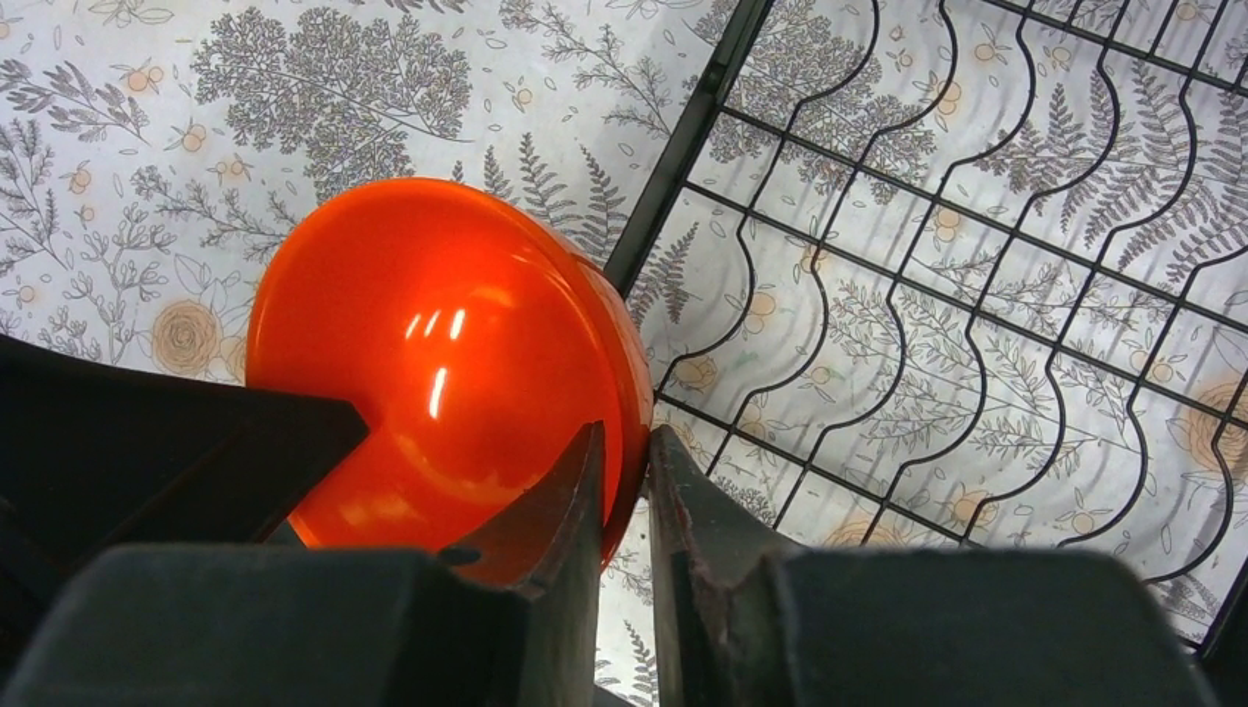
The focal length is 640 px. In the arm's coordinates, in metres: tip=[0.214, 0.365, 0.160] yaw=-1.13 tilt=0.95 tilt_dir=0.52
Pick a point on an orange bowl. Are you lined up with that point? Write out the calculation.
Orange bowl: pixel (439, 315)
Going straight down, the gripper lands at: (626, 439)
Gap right in the image: about -0.059 m
Gap up in the image: about 0.034 m
Image right, in the arm's axes = (cos(yaw), sin(yaw)) = (cos(-1.13), sin(-1.13)) = (0.427, -0.904)
Image up, in the arm's axes = (-sin(yaw), cos(yaw)) = (0.904, 0.427)
Move = gap right * image right + gap up * image up = -0.059 * (0.427, -0.904) + 0.034 * (0.904, 0.427) = (0.006, 0.068) m
Goal = tip + move = (0.214, 0.365) + (0.006, 0.068) = (0.220, 0.433) m
Length of the move = sqrt(0.006^2 + 0.068^2) = 0.068 m
Lined up (within 0.02 m)? 0.068 >= 0.02, so no
